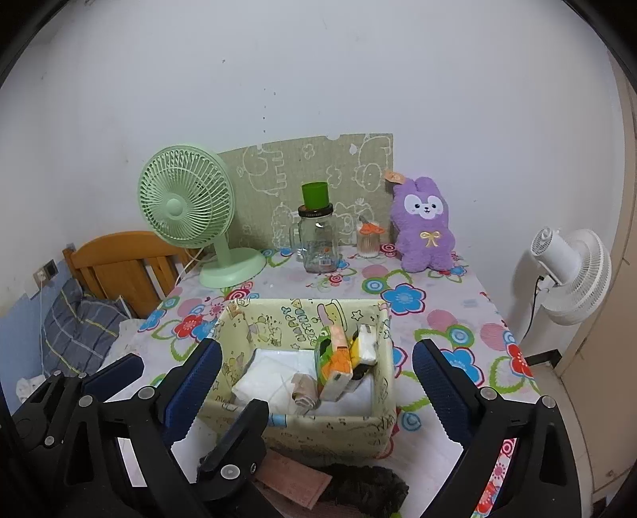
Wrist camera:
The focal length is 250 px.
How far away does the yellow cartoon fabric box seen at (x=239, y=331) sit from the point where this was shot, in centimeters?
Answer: 30.8
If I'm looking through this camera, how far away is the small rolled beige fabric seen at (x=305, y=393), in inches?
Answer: 9.3
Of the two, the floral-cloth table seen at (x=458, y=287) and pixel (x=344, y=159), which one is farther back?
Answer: pixel (x=344, y=159)
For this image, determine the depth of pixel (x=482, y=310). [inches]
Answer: 14.3
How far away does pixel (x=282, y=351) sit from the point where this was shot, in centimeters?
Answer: 33.2
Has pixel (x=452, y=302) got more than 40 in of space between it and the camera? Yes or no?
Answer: No.
